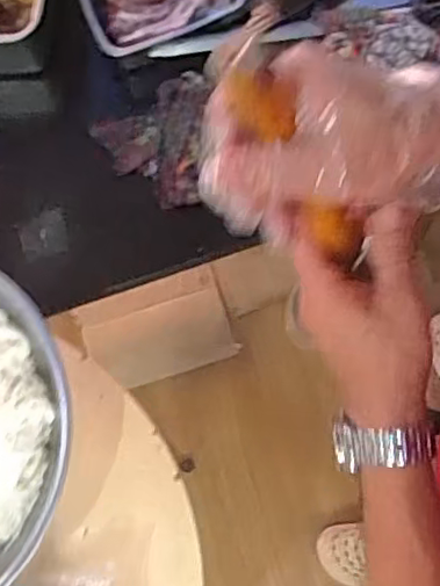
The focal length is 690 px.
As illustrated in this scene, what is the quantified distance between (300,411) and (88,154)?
2.541ft

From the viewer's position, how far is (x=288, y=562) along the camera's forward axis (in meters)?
1.350

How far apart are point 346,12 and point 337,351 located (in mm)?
526

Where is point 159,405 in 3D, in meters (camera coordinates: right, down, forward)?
(-0.123, 0.231, 1.403)

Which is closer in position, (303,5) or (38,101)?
(303,5)

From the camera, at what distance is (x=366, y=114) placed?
35.1 cm

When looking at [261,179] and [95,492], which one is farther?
[95,492]

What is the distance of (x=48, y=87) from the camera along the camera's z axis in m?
0.911

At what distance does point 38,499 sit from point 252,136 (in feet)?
1.410

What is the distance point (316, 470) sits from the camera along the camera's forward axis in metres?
1.432

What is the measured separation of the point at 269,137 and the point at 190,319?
108.3 cm

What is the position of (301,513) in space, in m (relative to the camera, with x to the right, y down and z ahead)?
(0.167, 0.454, 1.400)

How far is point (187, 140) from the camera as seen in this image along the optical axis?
2.682ft

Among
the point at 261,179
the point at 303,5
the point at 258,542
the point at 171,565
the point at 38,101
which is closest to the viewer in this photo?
the point at 261,179

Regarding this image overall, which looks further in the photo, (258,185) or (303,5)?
(303,5)

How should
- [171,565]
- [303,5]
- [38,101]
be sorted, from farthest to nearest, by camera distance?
[38,101], [303,5], [171,565]

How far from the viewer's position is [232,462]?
1.413 meters

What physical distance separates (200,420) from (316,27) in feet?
2.773

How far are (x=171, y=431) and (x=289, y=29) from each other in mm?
850

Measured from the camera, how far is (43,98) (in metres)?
0.916

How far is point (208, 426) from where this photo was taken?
1421mm

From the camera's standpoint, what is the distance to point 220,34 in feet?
2.688

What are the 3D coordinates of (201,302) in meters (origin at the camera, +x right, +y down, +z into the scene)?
(-0.038, 0.021, 1.420)
